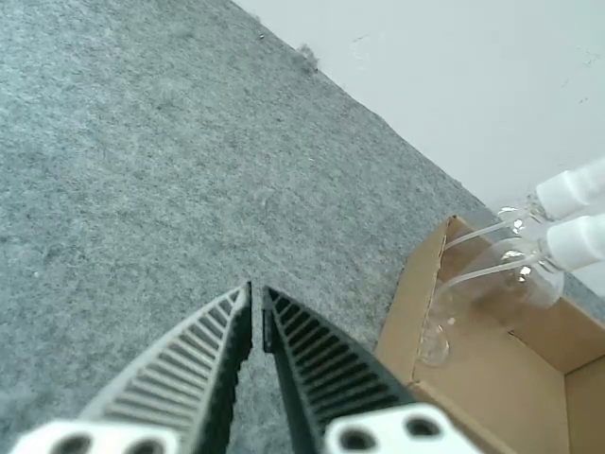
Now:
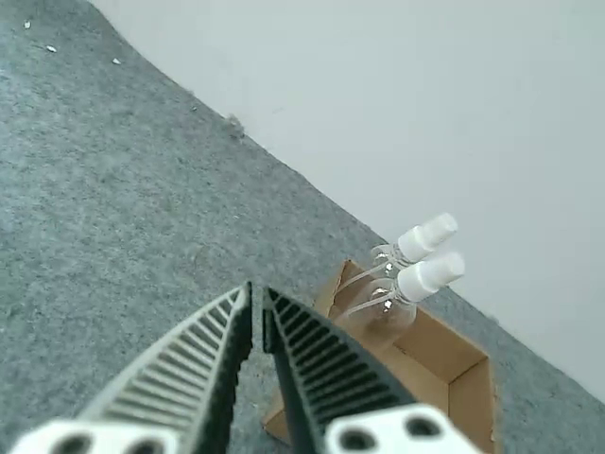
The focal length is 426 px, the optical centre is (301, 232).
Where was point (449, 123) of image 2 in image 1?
[579, 52]
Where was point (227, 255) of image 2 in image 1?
[302, 203]
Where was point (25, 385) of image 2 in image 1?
[63, 345]
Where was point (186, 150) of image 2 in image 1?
[253, 81]
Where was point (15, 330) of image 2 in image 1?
[53, 275]
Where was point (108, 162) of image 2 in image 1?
[165, 87]
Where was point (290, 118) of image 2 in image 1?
[372, 50]
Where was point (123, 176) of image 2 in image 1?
[182, 104]
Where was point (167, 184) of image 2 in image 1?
[233, 117]
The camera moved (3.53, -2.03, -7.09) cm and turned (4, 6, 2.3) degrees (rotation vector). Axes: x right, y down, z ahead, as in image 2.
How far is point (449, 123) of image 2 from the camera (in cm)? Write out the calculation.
Match in image 1: (579, 52)
Lens distortion: small
With the camera's turn undone = (579, 52) rotated by (-4, -6, -2.3) degrees = (507, 86)
Parallax in x = 507 − 449 = 58 px
Pixels from centre = 507 − 301 = 206 px
Depth = (focal length × move right − pixels from centre × move ahead) ÷ parallax = (426 × 3.53 − 206 × (-7.09)) ÷ 58 = (1503.78 − (-1460.54)) ÷ 58 = 2964.32 ÷ 58 = 51.1 cm
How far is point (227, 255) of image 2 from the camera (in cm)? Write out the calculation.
Match in image 1: (302, 203)
Lens distortion: small
With the camera's turn undone = (302, 203) rotated by (-4, -6, -2.3) degrees = (257, 234)
Parallax in x = 257 − 227 = 30 px
Pixels from centre = 257 − 301 = -44 px
Depth = (focal length × move right − pixels from centre × move ahead) ÷ parallax = (426 × 3.53 − (-44) × (-7.09)) ÷ 30 = (1503.78 − 311.96) ÷ 30 = 1191.82 ÷ 30 = 39.7 cm
